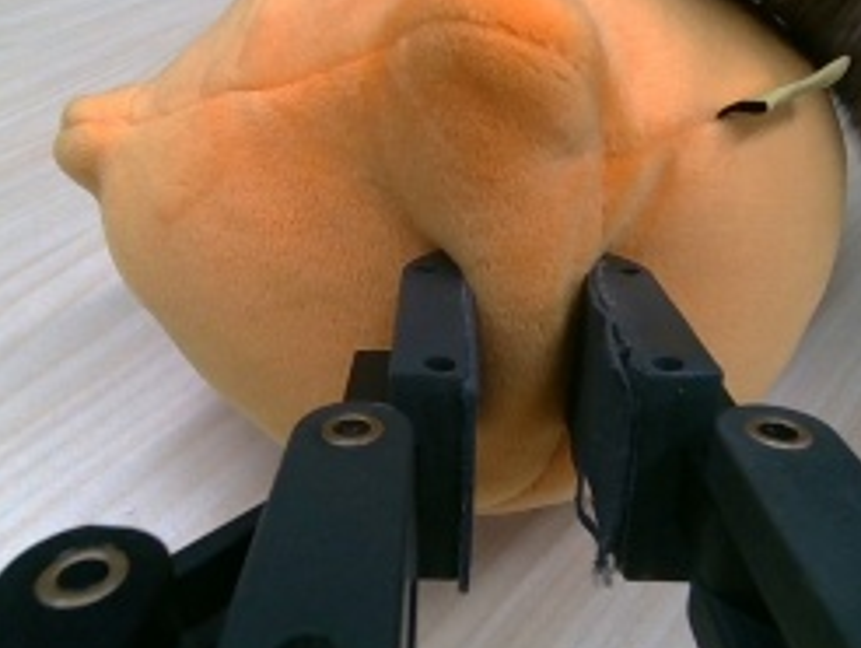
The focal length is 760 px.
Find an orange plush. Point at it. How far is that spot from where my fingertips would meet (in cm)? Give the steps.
Where the fingertips would meet: at (524, 320), depth ≈ 11.2 cm
Orange plush: at (456, 85), depth ≈ 8.7 cm
Forward = object depth - fingertip depth = 8.7 - 11.2 = -2.5 cm
Right of the fingertips ≈ -1.0 cm
Down from the fingertips ≈ -2.8 cm
Distance = √(forward² + right² + down²) = √((-2.5)² + (-1.0)² + (-2.8)²) = 3.9 cm
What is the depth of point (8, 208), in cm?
22.2
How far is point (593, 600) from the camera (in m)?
0.157
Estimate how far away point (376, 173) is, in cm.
9.6
